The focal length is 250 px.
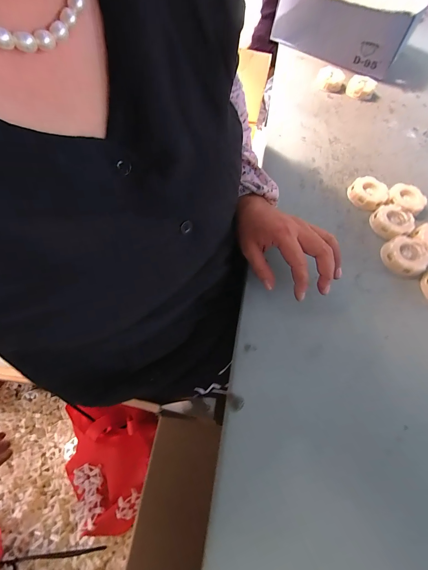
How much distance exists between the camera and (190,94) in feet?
0.62

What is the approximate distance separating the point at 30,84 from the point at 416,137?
684 mm

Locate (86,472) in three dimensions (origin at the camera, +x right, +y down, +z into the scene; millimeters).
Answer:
(-281, 413, 542)

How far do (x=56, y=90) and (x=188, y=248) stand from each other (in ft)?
0.45

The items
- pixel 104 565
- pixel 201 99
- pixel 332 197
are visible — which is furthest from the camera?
pixel 104 565

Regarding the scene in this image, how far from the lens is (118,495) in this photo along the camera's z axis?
1.709 feet

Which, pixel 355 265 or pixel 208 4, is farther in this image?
pixel 355 265

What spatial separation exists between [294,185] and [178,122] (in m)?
0.31

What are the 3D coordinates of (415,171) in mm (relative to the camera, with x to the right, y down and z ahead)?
(385, -218, 472)

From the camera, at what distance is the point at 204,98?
20.2 cm

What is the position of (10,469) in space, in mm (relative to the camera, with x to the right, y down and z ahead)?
(-507, 461, 614)

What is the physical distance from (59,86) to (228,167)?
147 mm

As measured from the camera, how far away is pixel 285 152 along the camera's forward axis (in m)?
0.47

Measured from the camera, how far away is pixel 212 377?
34.5 centimetres

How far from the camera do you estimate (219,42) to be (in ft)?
0.66

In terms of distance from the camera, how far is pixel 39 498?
581 mm

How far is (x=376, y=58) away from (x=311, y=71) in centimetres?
15.0

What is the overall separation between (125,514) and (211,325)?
495 millimetres

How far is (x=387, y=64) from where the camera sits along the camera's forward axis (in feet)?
1.94

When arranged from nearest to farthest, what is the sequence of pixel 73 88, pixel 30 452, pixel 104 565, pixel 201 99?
pixel 73 88, pixel 201 99, pixel 104 565, pixel 30 452

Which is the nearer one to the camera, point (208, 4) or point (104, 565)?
point (208, 4)

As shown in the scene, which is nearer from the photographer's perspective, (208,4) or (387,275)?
(208,4)

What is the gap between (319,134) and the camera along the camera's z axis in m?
0.51
